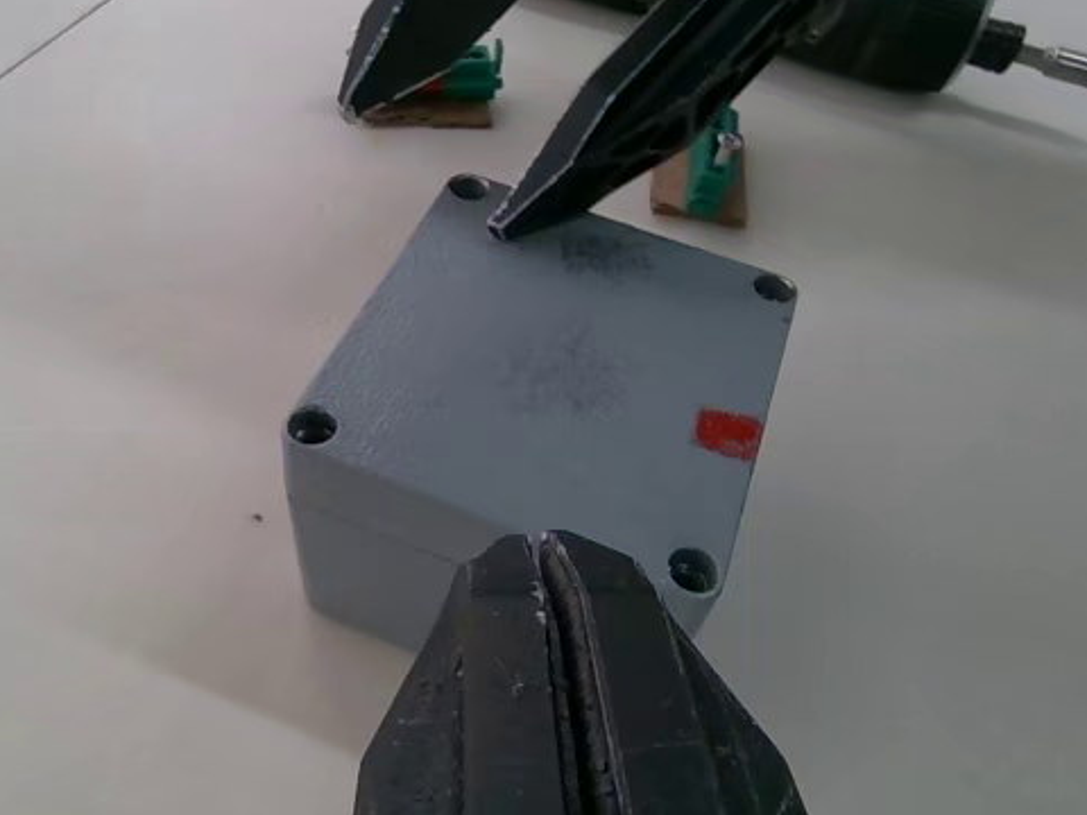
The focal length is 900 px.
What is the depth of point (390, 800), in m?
0.062
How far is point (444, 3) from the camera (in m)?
0.180
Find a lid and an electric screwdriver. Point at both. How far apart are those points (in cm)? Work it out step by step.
Lid: at (578, 367), depth ≈ 14.8 cm
Electric screwdriver: at (879, 10), depth ≈ 29.3 cm
Difference across the image ≈ 18.4 cm
Depth difference = 29.3 - 14.8 = 14.5 cm
Straight-line distance = √(difference across the image² + depth difference²) = √(18.4² + 14.5²) = 23.4 cm
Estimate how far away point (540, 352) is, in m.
0.150
